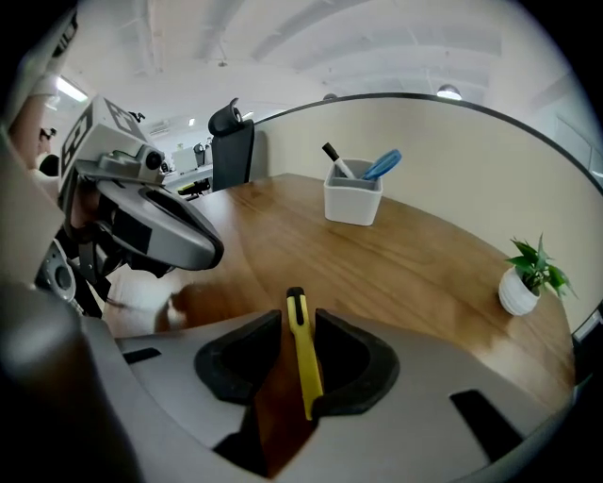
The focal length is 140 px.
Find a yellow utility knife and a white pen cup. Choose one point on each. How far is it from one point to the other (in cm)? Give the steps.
Yellow utility knife: pixel (300, 327), depth ≈ 11.1 cm
White pen cup: pixel (352, 202), depth ≈ 20.8 cm
Offset in the image plane ≈ 15.6 cm
Depth offset = 20.8 − 11.1 = 9.7 cm
Straight-line distance = √(offset in the image plane² + depth offset²) = √(15.6² + 9.7²) = 18.4 cm
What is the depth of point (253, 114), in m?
3.653
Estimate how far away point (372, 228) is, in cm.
21.9
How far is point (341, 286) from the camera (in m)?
0.139
